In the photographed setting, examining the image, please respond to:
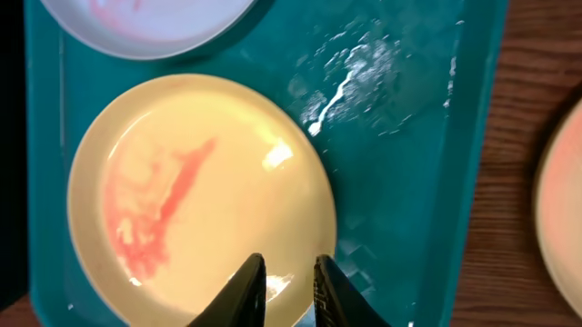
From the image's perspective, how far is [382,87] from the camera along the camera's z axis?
0.180 metres

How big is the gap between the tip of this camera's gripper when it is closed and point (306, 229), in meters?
0.101

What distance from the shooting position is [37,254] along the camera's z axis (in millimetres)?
230

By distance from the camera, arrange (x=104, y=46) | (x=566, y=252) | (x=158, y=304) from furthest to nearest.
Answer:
(x=158, y=304) > (x=104, y=46) > (x=566, y=252)

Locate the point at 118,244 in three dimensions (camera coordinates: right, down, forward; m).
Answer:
(-0.131, 0.064, 0.226)

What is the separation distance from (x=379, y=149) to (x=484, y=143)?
0.060 m

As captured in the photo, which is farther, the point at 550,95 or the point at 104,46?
the point at 104,46

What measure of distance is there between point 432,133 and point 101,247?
25.0 cm

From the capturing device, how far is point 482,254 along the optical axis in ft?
0.590

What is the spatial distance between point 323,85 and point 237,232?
0.115 meters

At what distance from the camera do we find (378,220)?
7.45 inches

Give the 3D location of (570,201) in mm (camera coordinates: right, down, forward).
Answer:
(149, 21, 155)

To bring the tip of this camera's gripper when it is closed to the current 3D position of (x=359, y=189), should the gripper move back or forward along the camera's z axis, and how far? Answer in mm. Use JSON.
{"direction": "forward", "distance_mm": 94}

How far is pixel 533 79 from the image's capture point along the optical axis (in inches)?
6.53

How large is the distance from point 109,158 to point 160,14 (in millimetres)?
109

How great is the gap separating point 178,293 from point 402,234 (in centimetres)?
16.8

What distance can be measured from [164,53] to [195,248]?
0.450 feet

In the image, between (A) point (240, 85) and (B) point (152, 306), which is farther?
(B) point (152, 306)

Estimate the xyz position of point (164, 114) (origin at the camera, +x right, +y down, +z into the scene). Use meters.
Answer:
(-0.086, -0.033, 0.202)

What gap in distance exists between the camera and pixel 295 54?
0.612 feet

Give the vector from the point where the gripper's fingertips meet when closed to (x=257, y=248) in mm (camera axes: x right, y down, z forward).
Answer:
(-21, 25, 109)

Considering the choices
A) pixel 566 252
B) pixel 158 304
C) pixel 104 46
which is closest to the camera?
pixel 566 252

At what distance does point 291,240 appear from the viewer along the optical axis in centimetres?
19.8

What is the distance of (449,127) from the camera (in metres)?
0.174

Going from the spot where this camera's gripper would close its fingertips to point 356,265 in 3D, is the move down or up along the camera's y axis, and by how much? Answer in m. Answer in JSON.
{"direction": "down", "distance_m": 0.034}

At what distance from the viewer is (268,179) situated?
0.196 metres

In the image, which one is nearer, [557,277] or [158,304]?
[557,277]
